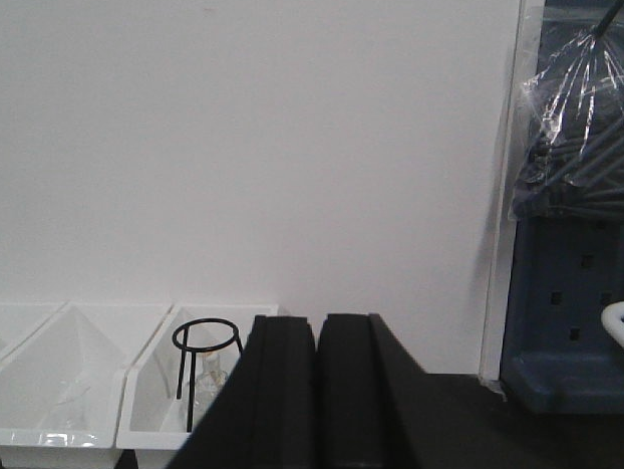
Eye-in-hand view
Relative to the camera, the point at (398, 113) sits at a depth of 67.8 cm.
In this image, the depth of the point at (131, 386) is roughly 57.7 cm.
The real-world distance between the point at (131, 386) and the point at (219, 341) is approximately 11.7 cm.
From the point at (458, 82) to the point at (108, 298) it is 59.8 cm.
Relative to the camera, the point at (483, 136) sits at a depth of 68.5 cm.
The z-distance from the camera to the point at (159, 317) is 71.7 cm.
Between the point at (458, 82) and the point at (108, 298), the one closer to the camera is the point at (458, 82).
